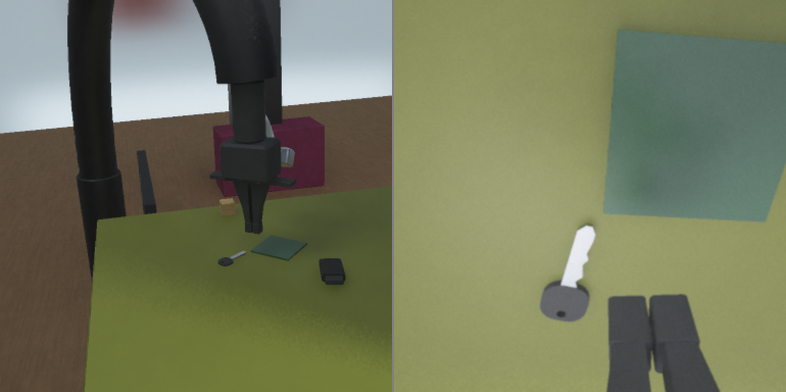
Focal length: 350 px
please estimate depth for pixel (539, 200)
Measure in centimeters. Answer in JSON.
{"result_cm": 12.3}

Identify the one closer to the camera: the key at (568, 288) or the tile at (704, 123). Answer in JSON.
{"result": "tile"}

the camera and pixel (660, 196) more than 20 centimetres apart? Answer in JSON.
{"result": false}

Pixel (632, 255) — depth, in centimeters? Answer in JSON.
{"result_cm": 13.4}

